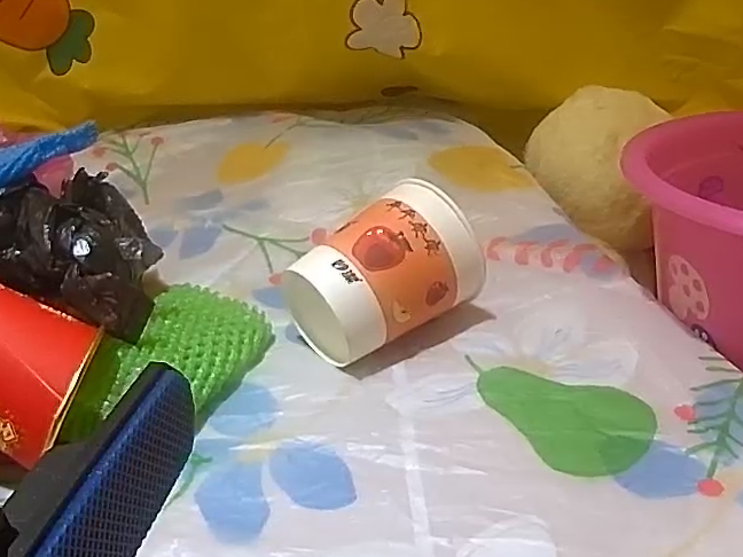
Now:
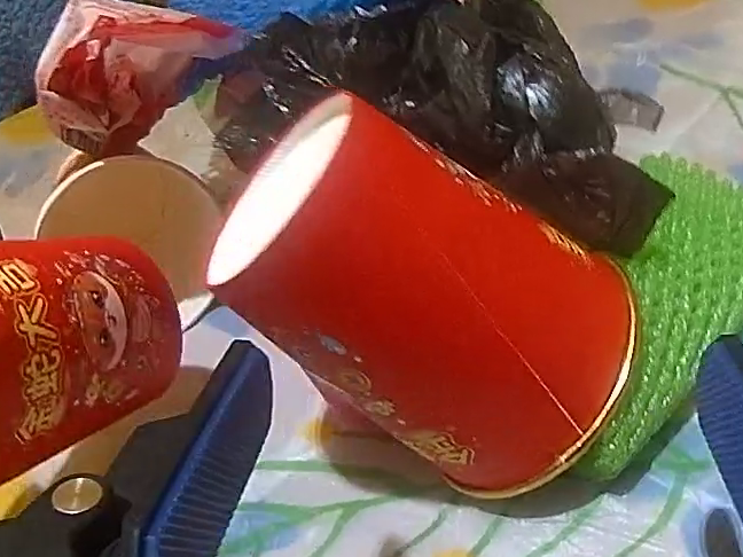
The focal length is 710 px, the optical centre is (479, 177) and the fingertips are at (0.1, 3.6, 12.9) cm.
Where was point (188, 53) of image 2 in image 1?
out of view
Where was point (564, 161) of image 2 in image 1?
[90, 281]
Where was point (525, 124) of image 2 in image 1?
[70, 259]
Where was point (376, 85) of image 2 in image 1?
[0, 240]
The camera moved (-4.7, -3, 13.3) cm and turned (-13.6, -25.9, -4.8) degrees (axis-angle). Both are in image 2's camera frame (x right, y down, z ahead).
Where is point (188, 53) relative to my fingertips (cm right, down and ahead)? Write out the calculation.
In image 1: out of view, so can't triangulate
Estimated depth ≈ 22.4 cm
Right of the camera ≈ -9.9 cm
Down from the camera ≈ -4.2 cm
From the fingertips = (right, down, depth) − fingertips = (-9.9, -4.2, 22.4) − (0.1, 3.6, 12.9) = (-10.0, -7.8, 9.5) cm
Between the fingers? no
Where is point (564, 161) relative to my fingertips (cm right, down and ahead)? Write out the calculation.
In image 1: (90, 281)
Lens distortion: too large to triangulate
Estimated depth ≈ 18.4 cm
Right of the camera = (x − centre x) × depth ÷ focal length = (564 − 479) × 18.4 ÷ 710 = 2.2 cm
Down from the camera = (y − centre y) × depth ÷ focal length = (161 − 177) × 18.4 ÷ 710 = -0.4 cm
From the fingertips = (right, down, depth) − fingertips = (2.2, -0.4, 18.4) − (0.1, 3.6, 12.9) = (2.1, -4.0, 5.5) cm
Between the fingers? no
